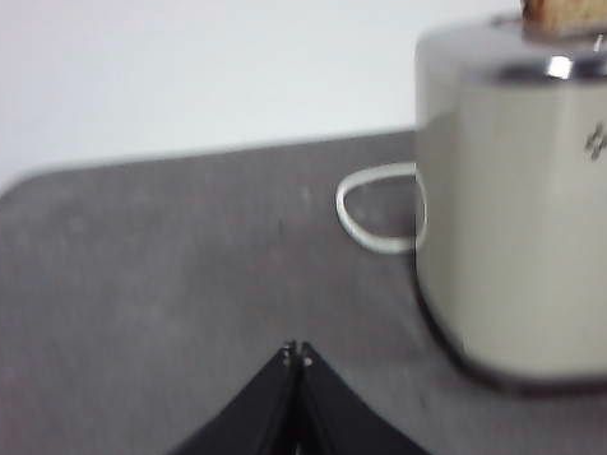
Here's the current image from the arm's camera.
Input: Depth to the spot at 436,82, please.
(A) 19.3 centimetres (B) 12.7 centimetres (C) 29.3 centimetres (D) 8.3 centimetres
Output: C
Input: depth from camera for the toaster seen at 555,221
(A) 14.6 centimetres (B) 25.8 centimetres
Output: B
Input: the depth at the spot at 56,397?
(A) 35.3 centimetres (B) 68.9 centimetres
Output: A
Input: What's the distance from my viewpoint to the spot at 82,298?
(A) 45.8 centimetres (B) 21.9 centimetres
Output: A
